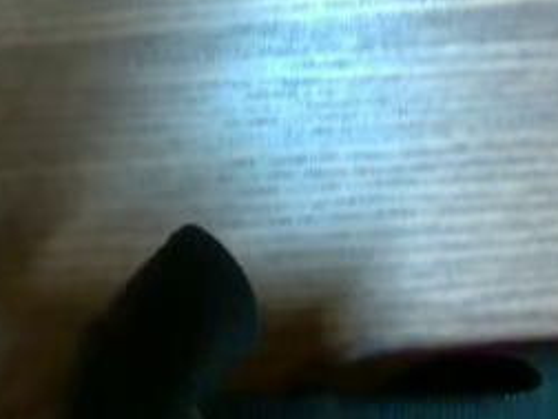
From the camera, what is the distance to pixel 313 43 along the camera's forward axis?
20.3 cm

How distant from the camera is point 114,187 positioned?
0.661 feet

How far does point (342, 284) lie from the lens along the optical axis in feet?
0.711

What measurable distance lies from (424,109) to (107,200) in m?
0.092

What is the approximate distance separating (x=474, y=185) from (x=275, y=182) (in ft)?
0.183

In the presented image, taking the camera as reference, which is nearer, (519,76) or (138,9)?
(138,9)

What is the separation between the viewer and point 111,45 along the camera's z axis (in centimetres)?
19.5

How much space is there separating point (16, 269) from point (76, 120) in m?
0.047

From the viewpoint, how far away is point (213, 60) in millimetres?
200

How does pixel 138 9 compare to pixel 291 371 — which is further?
pixel 291 371

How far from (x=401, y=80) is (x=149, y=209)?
0.079 m

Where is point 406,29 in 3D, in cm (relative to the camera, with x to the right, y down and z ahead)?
(3.4, -5.0, 20.7)

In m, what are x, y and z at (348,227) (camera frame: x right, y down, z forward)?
(0.019, 0.005, 0.214)

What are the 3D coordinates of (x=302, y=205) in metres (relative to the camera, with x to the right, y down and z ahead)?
(0.006, -0.001, 0.211)

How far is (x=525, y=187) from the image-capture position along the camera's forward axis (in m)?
0.220

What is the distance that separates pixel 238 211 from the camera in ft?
0.683

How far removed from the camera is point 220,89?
0.661ft

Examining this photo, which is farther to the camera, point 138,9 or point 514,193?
point 514,193

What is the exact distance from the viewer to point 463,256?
22.1 centimetres

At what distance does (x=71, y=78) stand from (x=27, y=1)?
0.025 m

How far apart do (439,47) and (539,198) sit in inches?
2.02
